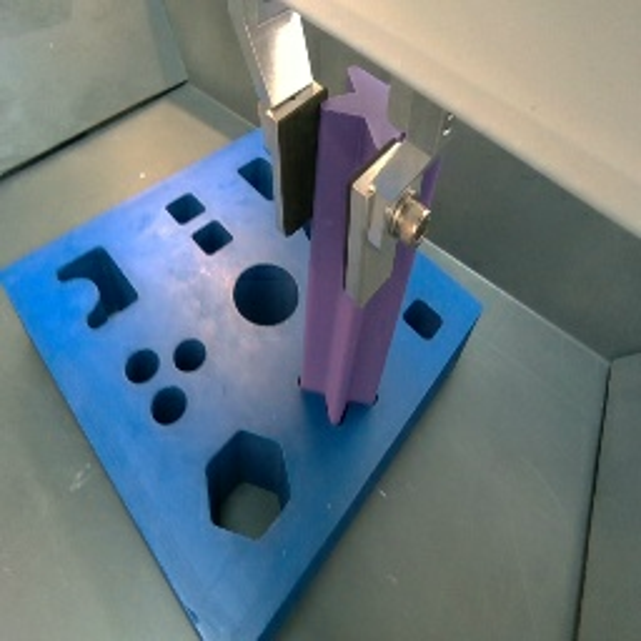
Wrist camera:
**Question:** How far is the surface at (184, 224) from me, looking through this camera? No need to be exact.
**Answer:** roughly 31cm

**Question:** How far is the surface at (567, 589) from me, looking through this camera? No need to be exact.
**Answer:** roughly 24cm

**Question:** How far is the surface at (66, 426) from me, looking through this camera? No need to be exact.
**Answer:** roughly 25cm

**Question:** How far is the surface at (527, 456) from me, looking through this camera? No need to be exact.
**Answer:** roughly 28cm

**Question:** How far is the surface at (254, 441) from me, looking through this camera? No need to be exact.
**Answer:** roughly 22cm

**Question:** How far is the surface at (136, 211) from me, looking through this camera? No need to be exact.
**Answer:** roughly 29cm

